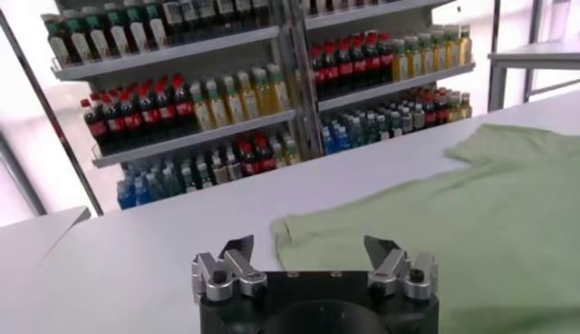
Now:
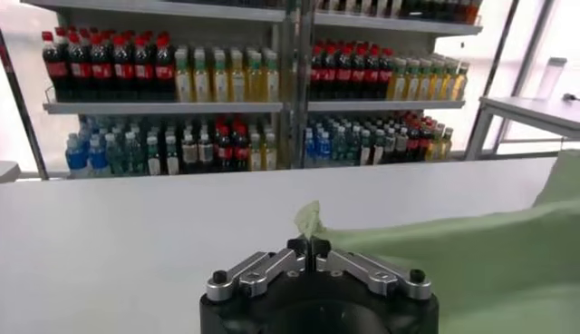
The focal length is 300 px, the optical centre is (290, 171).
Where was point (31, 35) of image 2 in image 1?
[73, 106]
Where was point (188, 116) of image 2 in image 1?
[212, 143]
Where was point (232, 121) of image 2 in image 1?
[253, 137]
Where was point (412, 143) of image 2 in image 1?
[430, 117]
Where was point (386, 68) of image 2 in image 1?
[386, 52]
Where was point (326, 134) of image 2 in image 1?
[343, 129]
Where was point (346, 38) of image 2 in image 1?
[341, 34]
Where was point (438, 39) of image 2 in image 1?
[433, 10]
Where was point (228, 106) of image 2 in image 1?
[246, 124]
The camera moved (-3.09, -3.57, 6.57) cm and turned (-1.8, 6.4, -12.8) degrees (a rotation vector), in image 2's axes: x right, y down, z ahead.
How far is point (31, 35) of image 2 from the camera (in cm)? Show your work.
Same point in image 1: (73, 106)
Lens distortion: small
Corrected for the turn = (73, 106) rotated by (1.8, -6.4, 12.8) degrees = (39, 34)
Parallax in x = 39 - 31 = 8 px, too small to triangulate
Depth: about 136.8 cm
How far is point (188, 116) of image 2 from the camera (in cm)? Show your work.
Same point in image 1: (212, 143)
Lens distortion: small
Corrected for the turn = (212, 143) rotated by (1.8, -6.4, 12.8) degrees = (185, 111)
Parallax in y = 111 - 116 = -5 px, too small to triangulate
Depth: about 147.0 cm
